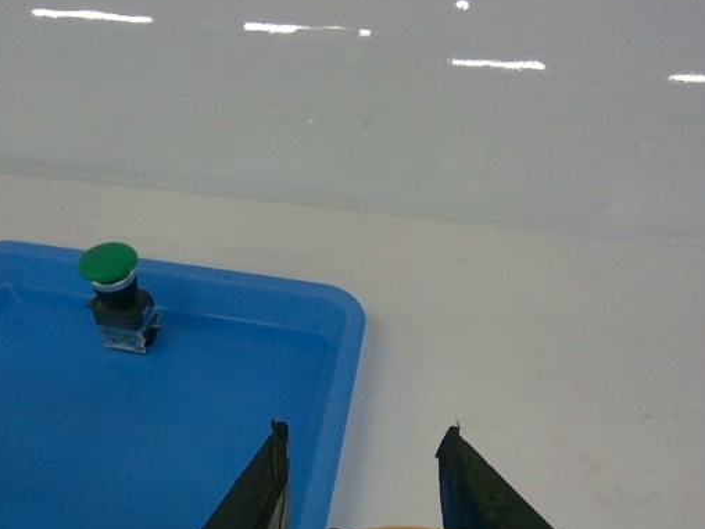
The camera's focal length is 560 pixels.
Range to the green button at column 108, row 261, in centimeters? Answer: 35.6
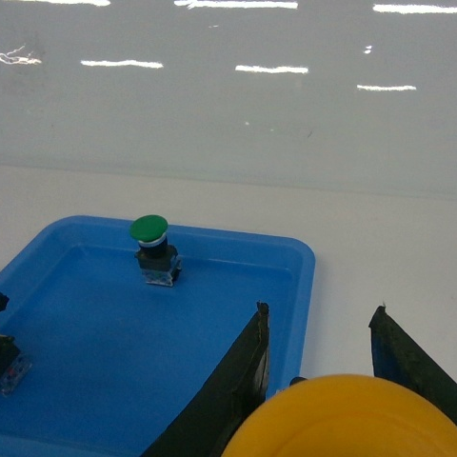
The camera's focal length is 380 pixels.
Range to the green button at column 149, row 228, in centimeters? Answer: 37.9
